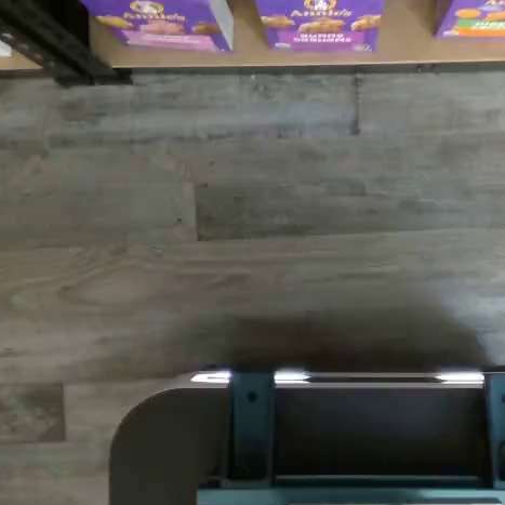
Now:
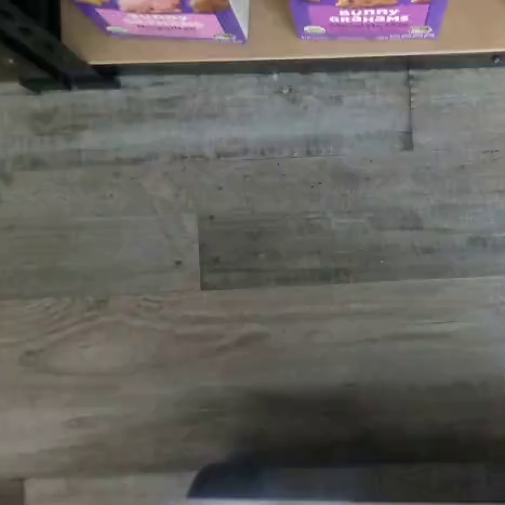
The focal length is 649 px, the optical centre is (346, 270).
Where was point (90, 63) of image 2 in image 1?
[112, 66]
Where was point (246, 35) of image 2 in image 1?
[231, 48]
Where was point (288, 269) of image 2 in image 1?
[264, 225]
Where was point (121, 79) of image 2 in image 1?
[133, 78]
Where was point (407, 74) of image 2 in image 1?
[354, 76]
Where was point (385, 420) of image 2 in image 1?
[337, 338]
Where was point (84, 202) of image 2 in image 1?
[106, 173]
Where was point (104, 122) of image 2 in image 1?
[120, 111]
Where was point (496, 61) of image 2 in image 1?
[419, 69]
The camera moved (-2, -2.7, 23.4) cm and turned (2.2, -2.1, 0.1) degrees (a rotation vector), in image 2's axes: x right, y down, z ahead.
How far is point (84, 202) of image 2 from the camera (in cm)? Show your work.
Match in image 1: (106, 173)
Lens distortion: small
With the camera's turn undone = (106, 173) rotated by (-2.2, 2.1, -0.1) degrees = (134, 200)
Parallax in x = 134 - 84 = 50 px
Pixels from centre = 134 - 346 = -212 px
Depth = (focal length · move right - pixels from centre · move ahead) / parallax = (649 · (-2) - (-212) · 23.4) / 50 = (-1298 - (-4960.8)) / 50 = 3662.8 / 50 = 73.3 cm
